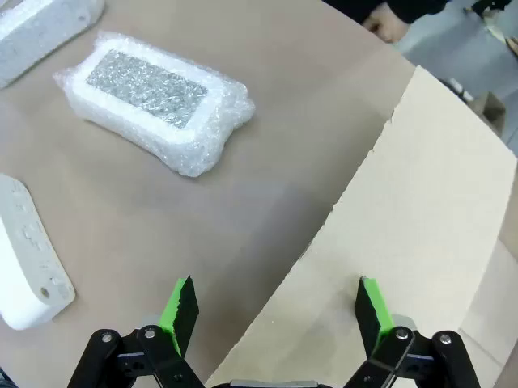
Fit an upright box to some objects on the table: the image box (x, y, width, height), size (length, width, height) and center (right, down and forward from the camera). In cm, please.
1. bubble wrapped white box: [56, 33, 198, 144], [17.5, 8.2, 5.2], [-9.8, -8.3, 24.1] cm

